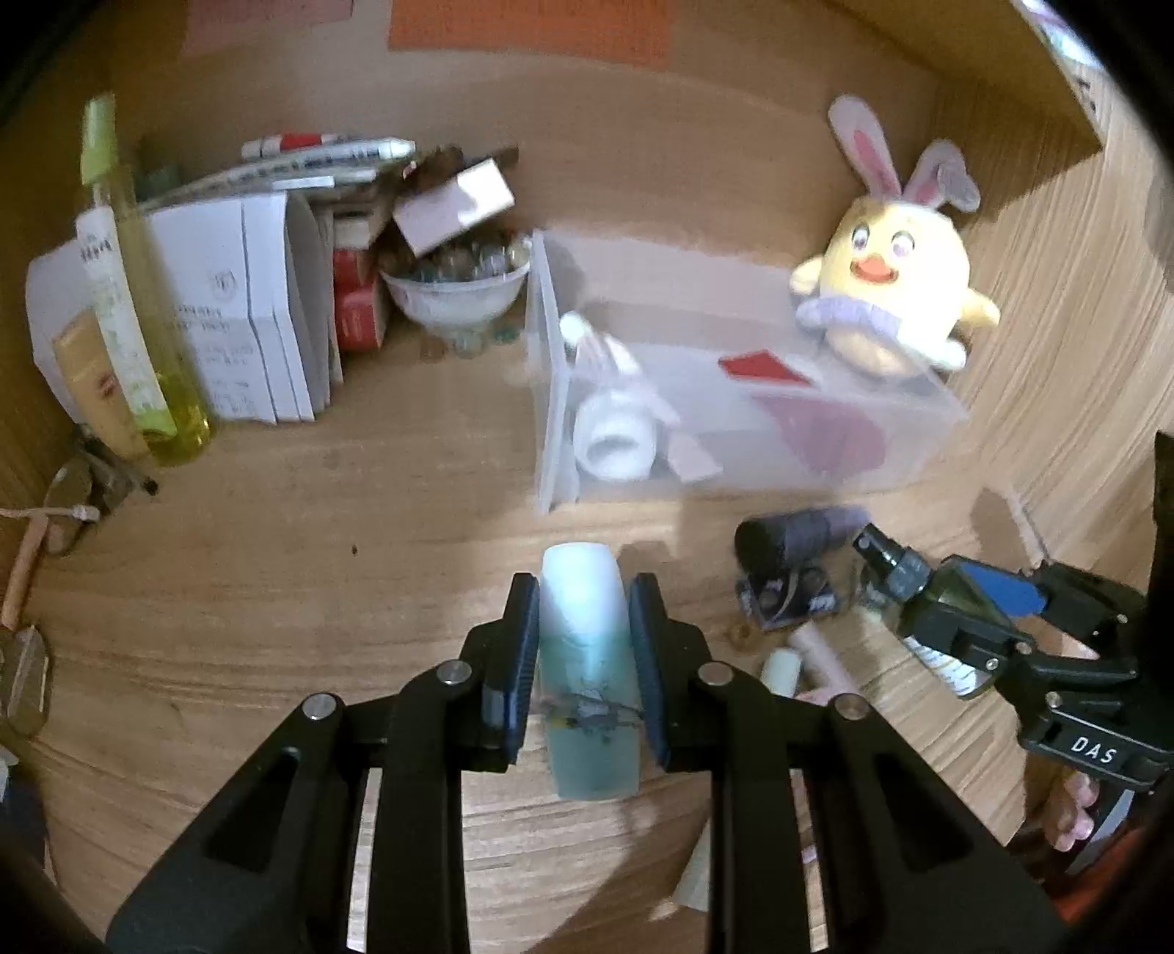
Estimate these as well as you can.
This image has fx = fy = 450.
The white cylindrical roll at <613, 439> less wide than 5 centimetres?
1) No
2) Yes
2

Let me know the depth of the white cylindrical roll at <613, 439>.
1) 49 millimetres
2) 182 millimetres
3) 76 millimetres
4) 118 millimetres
2

